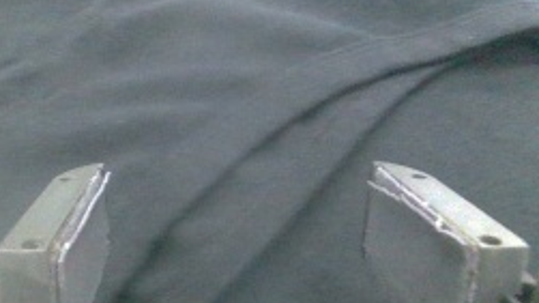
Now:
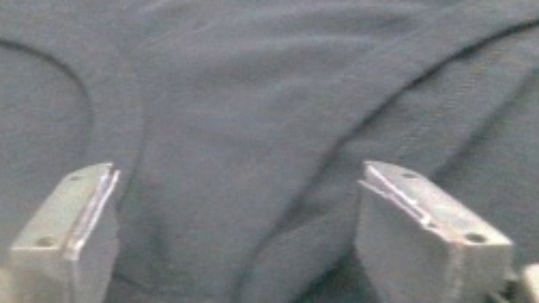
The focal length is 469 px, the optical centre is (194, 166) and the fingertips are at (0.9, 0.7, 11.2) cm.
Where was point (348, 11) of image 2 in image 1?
[198, 74]
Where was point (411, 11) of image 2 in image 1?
[257, 73]
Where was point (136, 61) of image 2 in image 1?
out of view
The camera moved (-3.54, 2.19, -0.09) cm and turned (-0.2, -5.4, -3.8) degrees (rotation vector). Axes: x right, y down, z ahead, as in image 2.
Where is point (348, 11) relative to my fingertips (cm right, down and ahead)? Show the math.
Match in image 1: (198, 74)
Lens distortion: small
Corrected for the turn = (198, 74) rotated by (0.2, 5.4, 3.8) degrees = (249, 74)
Disparity in x = 249 - 348 = -99 px
Pixels from centre = 249 - 194 = 55 px
Depth = (focal length * move right - pixels from centre * move ahead) / disparity = (469 * (-3.54) - 55 * (-0.09)) / (-99) = (-1660.26 - (-4.95)) / (-99) = -1655.31 / (-99) = 16.7 cm
Right of the camera = (x - centre x) * depth / focal length = (348 - 194) * 16.7 / 469 = 5.5 cm
Down from the camera = (y - centre y) * depth / focal length = (11 - 166) * 16.7 / 469 = -5.5 cm
Offset = (right, down, depth) - fingertips = (5.5, -5.5, 16.7) - (0.9, 0.7, 11.2) = (4.6, -6.2, 5.5) cm
Would closing now pinch that exact spot? no
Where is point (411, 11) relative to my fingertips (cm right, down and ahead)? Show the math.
Match in image 1: (257, 73)
Lens distortion: small
Corrected for the turn = (257, 73) rotated by (0.2, 5.4, 3.8) degrees = (309, 76)
Disparity in x = 309 - 411 = -102 px
Pixels from centre = 309 - 194 = 115 px
Depth = (focal length * move right - pixels from centre * move ahead) / disparity = (469 * (-3.54) - 115 * (-0.09)) / (-102) = (-1660.26 - (-10.35)) / (-102) = -1649.91 / (-102) = 16.2 cm
Right of the camera = (x - centre x) * depth / focal length = (411 - 194) * 16.2 / 469 = 7.5 cm
Down from the camera = (y - centre y) * depth / focal length = (11 - 166) * 16.2 / 469 = -5.4 cm
Offset = (right, down, depth) - fingertips = (7.5, -5.4, 16.2) - (0.9, 0.7, 11.2) = (6.6, -6.1, 5.0) cm
Would closing now pinch that exact spot? no
